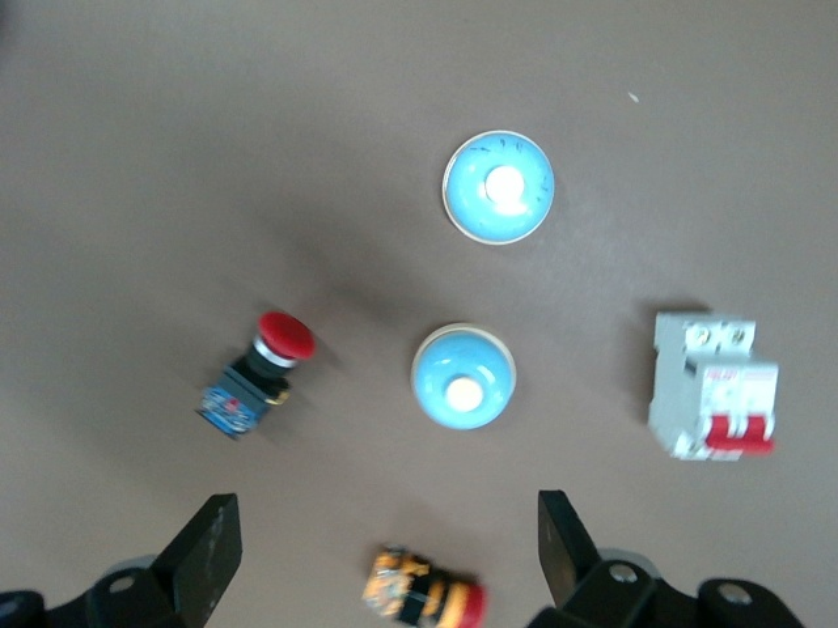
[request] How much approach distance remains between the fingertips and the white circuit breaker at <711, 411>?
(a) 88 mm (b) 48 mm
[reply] a
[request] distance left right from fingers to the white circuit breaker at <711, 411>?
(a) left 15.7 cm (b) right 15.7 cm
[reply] b
